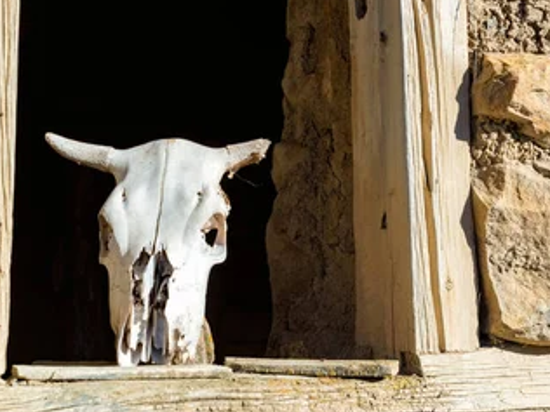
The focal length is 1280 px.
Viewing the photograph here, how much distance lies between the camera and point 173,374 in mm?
2214

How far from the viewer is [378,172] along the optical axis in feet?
8.54

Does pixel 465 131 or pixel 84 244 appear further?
pixel 84 244

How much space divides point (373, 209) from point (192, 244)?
427 millimetres

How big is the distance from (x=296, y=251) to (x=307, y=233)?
5cm

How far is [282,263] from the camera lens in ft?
10.0

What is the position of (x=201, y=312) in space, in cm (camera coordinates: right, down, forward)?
(-14, 20, 237)

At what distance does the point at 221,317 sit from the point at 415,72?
251 centimetres

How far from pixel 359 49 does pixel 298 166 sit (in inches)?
17.5

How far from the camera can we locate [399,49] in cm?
256

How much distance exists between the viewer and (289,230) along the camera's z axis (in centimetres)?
305

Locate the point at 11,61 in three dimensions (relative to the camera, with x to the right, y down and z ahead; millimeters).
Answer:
(-460, -252, 2205)

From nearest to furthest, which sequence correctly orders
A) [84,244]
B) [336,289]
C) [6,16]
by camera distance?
[6,16]
[336,289]
[84,244]

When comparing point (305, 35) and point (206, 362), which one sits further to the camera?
point (305, 35)

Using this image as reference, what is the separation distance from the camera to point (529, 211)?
2541 millimetres

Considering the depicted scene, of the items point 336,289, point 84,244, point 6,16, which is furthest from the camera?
point 84,244

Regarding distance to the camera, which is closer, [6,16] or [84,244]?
[6,16]

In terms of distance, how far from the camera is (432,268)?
2.49m

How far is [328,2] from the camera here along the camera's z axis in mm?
3040

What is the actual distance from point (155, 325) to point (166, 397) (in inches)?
7.3

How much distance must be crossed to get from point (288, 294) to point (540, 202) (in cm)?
73

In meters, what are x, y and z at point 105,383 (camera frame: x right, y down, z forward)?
(-0.29, 0.30, 2.15)

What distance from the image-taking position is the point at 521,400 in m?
2.51
